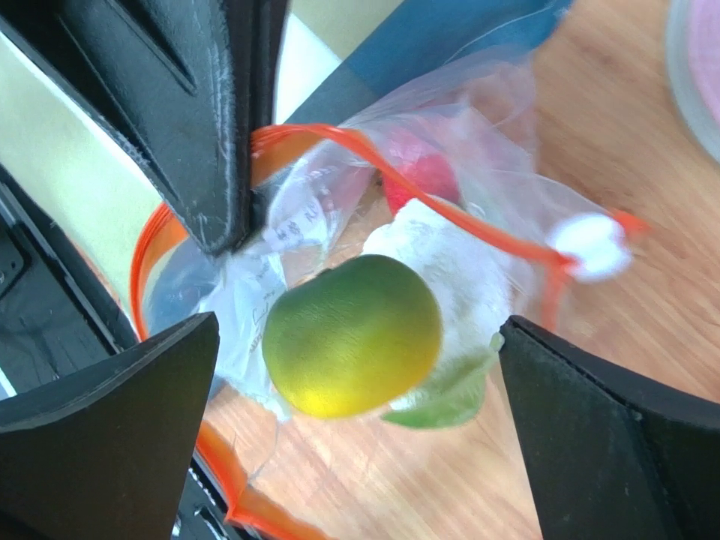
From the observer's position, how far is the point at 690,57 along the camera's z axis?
0.31 m

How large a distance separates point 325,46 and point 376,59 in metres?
0.03

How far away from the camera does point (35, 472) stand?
0.07 metres

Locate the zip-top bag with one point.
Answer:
(469, 270)

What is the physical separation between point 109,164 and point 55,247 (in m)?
0.26

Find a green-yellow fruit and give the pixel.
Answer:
(352, 337)

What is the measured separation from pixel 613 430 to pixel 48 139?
14.32 inches

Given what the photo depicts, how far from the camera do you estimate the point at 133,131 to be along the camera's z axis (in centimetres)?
11.4

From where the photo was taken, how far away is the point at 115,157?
0.30 metres

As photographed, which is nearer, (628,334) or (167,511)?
(167,511)

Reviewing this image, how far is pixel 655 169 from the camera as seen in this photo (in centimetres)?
33.7

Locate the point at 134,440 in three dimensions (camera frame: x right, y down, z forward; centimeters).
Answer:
(-4.5, 3.4, 9.6)

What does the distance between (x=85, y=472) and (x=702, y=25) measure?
1.284ft

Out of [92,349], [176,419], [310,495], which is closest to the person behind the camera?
[176,419]

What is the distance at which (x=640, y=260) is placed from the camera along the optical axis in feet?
1.11

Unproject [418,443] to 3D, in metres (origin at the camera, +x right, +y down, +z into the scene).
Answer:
(0.046, 0.137, 0.382)

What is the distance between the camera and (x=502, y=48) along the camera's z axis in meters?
0.29

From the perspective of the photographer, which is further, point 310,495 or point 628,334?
point 310,495

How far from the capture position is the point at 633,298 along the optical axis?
1.112ft
